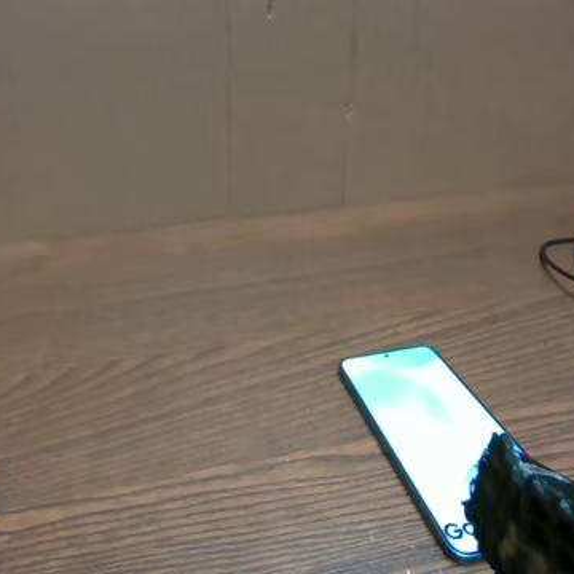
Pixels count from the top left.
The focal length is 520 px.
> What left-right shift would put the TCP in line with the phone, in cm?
10.9 right
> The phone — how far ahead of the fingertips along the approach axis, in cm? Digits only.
18.1
